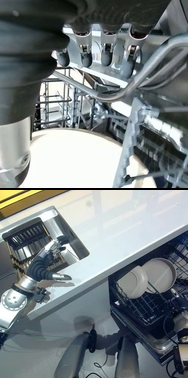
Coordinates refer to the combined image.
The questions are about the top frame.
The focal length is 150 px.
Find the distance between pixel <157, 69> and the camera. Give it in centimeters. roughly 16.4cm
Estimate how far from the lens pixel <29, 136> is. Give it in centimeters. roughly 8.7cm
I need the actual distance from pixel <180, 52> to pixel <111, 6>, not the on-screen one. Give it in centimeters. roughly 10.4cm
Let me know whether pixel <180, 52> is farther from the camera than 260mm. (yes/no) no
